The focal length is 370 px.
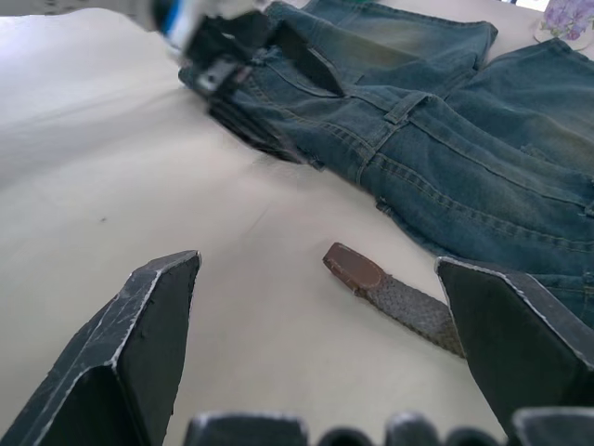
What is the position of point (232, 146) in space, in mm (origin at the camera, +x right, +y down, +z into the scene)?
(-53, -62, 299)

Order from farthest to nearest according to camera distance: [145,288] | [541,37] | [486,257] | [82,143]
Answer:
[541,37] > [82,143] > [486,257] > [145,288]

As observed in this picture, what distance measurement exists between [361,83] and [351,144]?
0.361 feet

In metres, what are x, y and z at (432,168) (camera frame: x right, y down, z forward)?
(0.099, -0.040, 0.268)

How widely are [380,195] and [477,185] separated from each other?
69mm

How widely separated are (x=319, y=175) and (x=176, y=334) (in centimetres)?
21.6

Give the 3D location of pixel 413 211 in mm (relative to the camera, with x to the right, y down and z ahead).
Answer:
(78, -7, 244)

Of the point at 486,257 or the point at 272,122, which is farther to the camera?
the point at 272,122

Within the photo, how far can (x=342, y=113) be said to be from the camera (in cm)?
31.5

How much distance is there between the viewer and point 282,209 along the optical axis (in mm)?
255

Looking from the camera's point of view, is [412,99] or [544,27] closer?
[412,99]

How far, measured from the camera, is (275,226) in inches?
9.63

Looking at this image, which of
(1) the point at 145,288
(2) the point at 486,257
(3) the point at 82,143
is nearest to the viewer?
(1) the point at 145,288

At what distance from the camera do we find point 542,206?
245 mm

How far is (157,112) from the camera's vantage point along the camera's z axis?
12.88 inches

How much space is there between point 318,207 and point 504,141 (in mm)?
169

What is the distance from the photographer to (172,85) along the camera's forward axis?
0.363 metres

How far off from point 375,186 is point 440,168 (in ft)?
0.171

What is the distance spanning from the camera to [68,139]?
302 millimetres

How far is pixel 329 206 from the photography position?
26.1 centimetres

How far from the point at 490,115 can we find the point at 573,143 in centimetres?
6.7

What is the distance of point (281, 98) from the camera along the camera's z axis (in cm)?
33.8

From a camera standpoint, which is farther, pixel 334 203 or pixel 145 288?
pixel 334 203
